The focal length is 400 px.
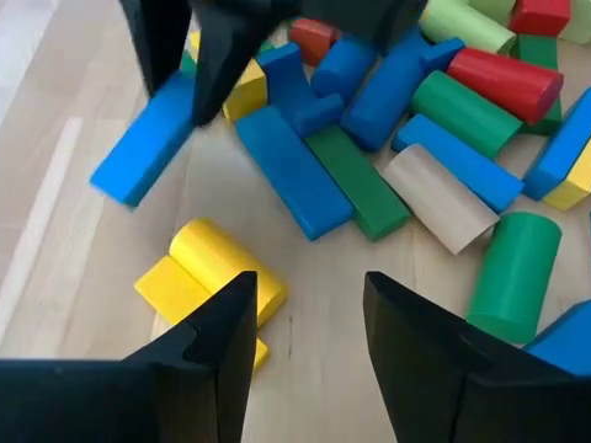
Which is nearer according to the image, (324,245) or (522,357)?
(522,357)

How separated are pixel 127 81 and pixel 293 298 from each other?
201 mm

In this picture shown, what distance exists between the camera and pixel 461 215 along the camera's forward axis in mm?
214

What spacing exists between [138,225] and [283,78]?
0.133 m

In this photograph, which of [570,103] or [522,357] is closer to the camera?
[522,357]

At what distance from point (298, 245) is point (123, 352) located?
0.111 meters

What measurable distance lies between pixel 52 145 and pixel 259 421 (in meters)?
0.221

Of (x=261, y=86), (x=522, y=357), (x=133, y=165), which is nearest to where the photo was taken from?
(x=522, y=357)

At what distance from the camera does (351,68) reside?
0.850 ft

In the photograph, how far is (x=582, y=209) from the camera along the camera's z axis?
24.6cm

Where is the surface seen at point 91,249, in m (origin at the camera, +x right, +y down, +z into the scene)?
(-0.121, 0.016, 0.227)

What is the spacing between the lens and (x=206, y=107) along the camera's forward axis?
19.0 centimetres

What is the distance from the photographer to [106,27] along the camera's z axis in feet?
1.013

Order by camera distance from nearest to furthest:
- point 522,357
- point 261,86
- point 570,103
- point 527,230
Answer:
point 522,357 → point 527,230 → point 261,86 → point 570,103

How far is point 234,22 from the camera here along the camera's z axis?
15.1cm

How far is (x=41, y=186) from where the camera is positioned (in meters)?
0.245

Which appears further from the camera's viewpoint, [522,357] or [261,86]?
[261,86]

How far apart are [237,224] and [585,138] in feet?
0.676

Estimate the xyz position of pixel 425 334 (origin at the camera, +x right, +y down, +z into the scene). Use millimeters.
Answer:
(23, 20, 73)

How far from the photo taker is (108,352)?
203mm

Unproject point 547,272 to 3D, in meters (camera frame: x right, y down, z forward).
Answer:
(0.123, 0.025, 0.205)

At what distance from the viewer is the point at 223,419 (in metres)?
0.065

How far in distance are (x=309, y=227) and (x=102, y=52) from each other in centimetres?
21.9
